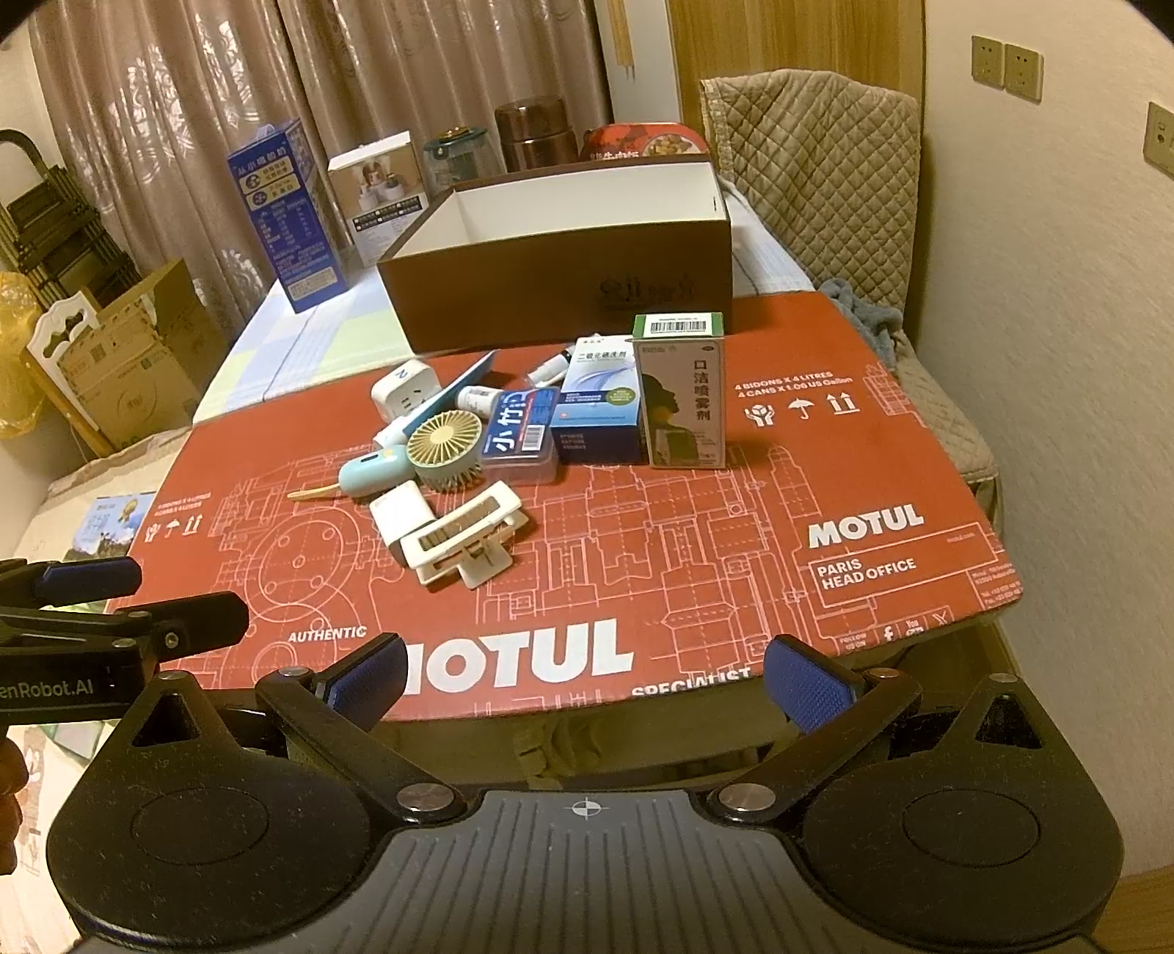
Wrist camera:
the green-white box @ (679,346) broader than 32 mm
Yes
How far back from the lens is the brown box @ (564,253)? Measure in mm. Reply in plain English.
The z-distance from the camera to the brown box @ (564,253) is 451 mm.
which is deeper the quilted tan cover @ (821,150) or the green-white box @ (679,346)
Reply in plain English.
Measured from the camera, the farther of the quilted tan cover @ (821,150) and the green-white box @ (679,346) is the quilted tan cover.
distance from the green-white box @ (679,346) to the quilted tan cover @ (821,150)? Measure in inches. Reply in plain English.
The straight-line distance between the green-white box @ (679,346) and the quilted tan cover @ (821,150) is 29.0 in.
